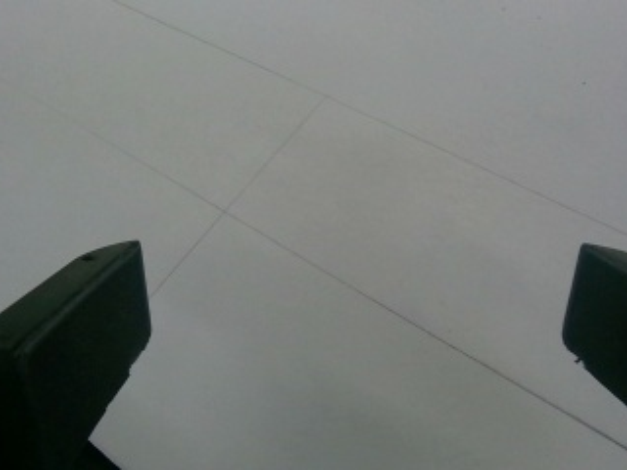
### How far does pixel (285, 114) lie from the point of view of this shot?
24.0 centimetres

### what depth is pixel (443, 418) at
16.6 centimetres

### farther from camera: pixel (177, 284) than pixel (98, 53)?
nope

